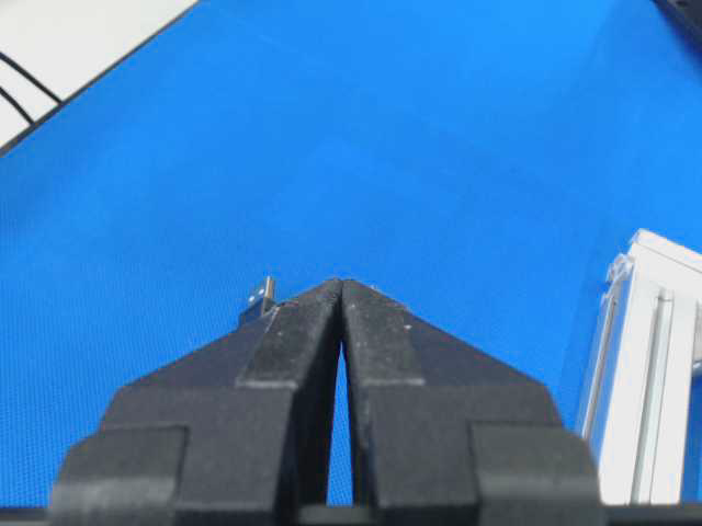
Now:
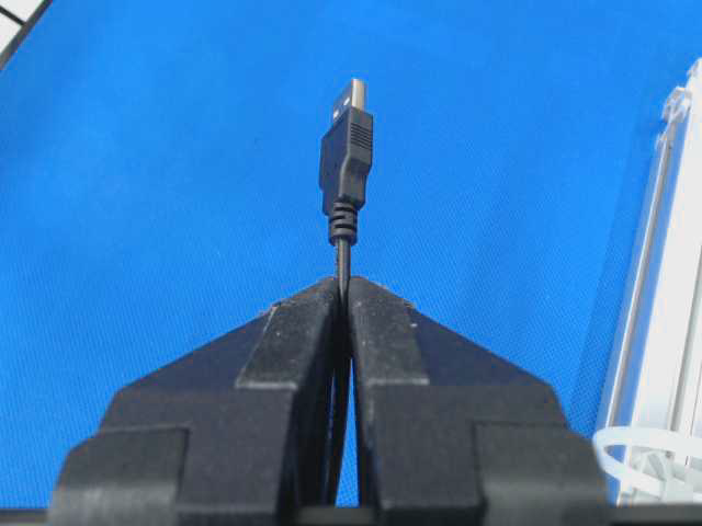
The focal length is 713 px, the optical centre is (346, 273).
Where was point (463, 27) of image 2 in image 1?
[435, 184]
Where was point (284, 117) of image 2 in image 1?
[268, 232]
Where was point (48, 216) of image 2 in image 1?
[28, 284]
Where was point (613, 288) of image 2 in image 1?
[560, 418]
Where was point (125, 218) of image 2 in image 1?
[103, 296]
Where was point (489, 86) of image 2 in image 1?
[455, 232]
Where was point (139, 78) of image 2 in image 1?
[139, 181]
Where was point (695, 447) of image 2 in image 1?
out of view
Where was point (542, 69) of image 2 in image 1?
[502, 226]
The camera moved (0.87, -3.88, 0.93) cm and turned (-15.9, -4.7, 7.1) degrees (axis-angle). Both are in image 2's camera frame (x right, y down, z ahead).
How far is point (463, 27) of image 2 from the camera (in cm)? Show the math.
Same point in image 1: (435, 184)
Lens distortion: small
Without the rotation = (435, 184) rotated by (15.9, 4.7, -7.1) degrees = (479, -48)
Shift in y = -48 − 27 = -75 px
Pixels from centre = -48 − 273 = -321 px
Depth = (focal length × move down − pixels from centre × move ahead) / shift = (713 × (-3.88) − (-321) × 0.93) / (-75) = (-2766.44 − (-298.53)) / (-75) = -2467.91 / (-75) = 32.9 cm
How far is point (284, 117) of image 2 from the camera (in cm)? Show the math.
Same point in image 1: (268, 232)
Lens distortion: small
Without the rotation = (268, 232) rotated by (15.9, 4.7, -7.1) degrees = (307, 33)
Shift in y = 33 − 117 = -84 px
Pixels from centre = 33 − 273 = -240 px
Depth = (focal length × move down − pixels from centre × move ahead) / shift = (713 × (-3.88) − (-240) × 0.93) / (-84) = (-2766.44 − (-223.2)) / (-84) = -2543.24 / (-84) = 30.3 cm
